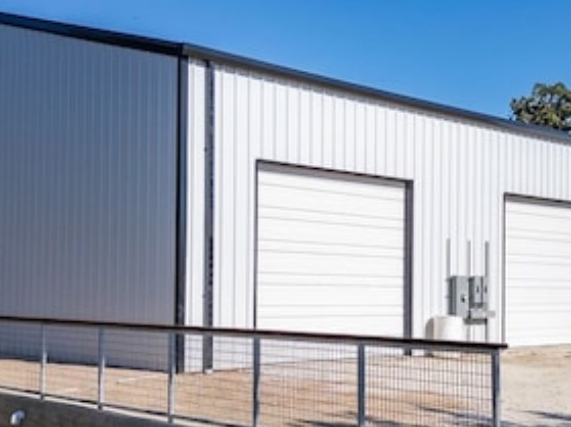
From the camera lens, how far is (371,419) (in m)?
5.79

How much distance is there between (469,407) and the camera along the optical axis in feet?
17.9

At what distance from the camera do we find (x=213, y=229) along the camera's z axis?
11.8 meters

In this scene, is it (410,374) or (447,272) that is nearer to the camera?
(410,374)

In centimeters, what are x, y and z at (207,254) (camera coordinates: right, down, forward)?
(-108, 58, 1169)

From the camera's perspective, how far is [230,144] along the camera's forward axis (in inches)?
477

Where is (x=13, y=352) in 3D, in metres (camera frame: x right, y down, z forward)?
(-3.90, 2.01, 12.10)

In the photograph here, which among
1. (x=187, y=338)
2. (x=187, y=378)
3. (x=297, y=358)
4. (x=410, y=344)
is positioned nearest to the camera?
(x=410, y=344)

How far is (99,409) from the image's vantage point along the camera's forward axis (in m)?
7.89

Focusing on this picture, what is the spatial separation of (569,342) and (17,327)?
11019 mm

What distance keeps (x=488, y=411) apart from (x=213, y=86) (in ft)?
25.4

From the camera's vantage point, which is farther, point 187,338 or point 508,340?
point 508,340

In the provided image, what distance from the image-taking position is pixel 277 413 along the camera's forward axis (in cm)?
644

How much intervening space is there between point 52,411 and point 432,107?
29.4 feet

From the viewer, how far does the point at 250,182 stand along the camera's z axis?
12252 millimetres

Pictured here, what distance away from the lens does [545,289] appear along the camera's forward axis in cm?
1672

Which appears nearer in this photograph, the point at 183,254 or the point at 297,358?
the point at 297,358

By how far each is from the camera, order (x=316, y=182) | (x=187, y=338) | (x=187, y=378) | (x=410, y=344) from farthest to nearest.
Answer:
(x=316, y=182)
(x=187, y=338)
(x=187, y=378)
(x=410, y=344)

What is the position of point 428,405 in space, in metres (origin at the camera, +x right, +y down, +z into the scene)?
(0.99, 1.32, 5.63)

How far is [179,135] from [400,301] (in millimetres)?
4807

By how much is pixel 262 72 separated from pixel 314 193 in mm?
2004

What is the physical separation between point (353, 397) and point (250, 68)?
7.48 m

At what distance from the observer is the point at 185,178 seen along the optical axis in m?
11.6
